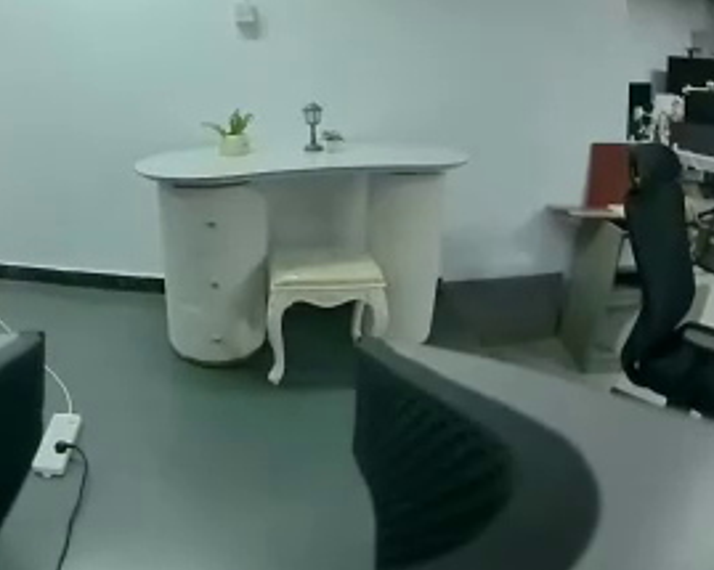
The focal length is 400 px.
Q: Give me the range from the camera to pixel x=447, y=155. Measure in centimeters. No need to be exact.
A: 154
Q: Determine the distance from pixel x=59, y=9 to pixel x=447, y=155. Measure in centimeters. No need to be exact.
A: 187
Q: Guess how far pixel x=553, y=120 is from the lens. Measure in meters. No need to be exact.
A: 2.11
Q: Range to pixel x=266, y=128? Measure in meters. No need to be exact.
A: 1.72
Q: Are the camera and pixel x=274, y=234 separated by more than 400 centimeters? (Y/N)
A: N.
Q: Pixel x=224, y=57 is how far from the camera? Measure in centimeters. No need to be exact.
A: 152
